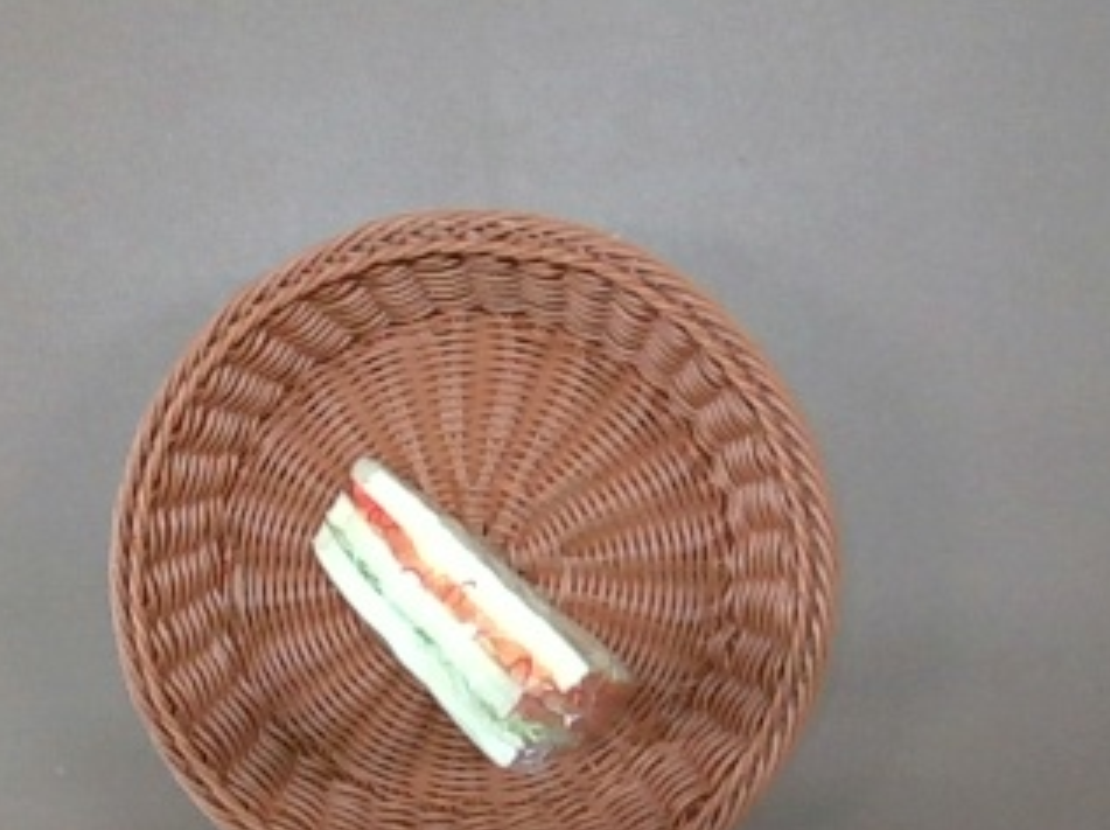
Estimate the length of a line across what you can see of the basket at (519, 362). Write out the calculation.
Actual size ≈ 29.2 cm
Edges: (113, 570), (835, 570)
Size in pixels = 835 - 113 = 722 px
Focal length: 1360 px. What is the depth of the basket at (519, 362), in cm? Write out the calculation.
Distance from the camera = focal length * actual size / size in pixels = 1360 * 29.2 / 722 = 55.0 cm
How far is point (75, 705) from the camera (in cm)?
61.3
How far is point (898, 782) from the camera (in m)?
0.606
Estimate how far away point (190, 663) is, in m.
0.582
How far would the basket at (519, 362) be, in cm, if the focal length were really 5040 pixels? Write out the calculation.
Distance from the camera = focal length * actual size / size in pixels = 5040 * 29.2 / 722 = 203.8 cm
